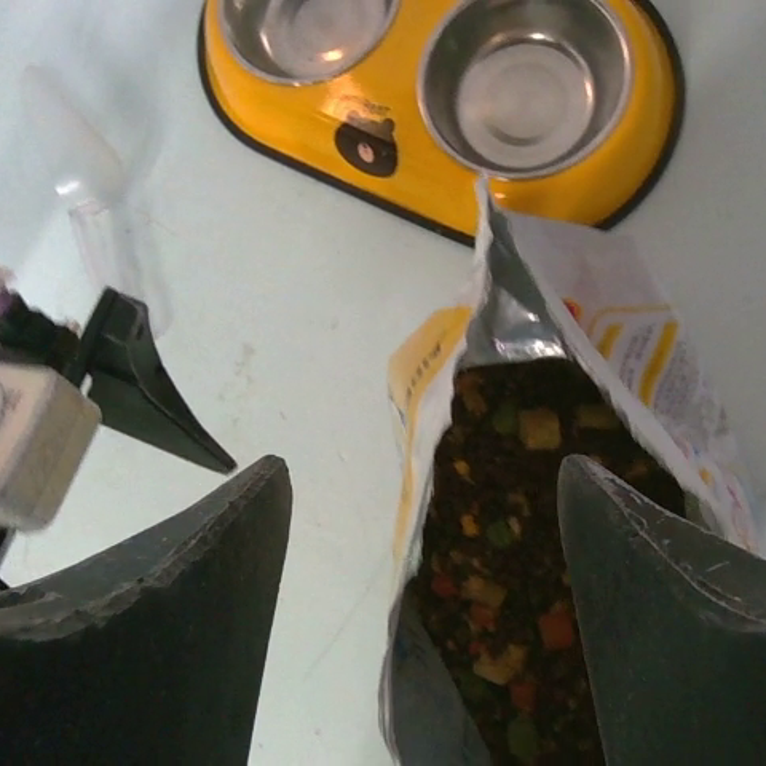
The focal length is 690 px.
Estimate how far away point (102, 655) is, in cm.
6.5
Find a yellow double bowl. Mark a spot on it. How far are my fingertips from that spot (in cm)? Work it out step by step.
Where the fingertips would meet: at (420, 467), depth: about 14.9 cm
Yellow double bowl: at (406, 96), depth: about 46.4 cm
Forward = object depth - fingertip depth = 46.4 - 14.9 = 31.5 cm
Right of the fingertips: about -1.1 cm
Down from the fingertips: about -21.3 cm
Total distance = sqrt(forward^2 + right^2 + down^2) = sqrt(31.5^2 + (-1.1)^2 + (-21.3)^2) = 38.0 cm
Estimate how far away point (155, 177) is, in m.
0.549
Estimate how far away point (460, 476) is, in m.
0.336
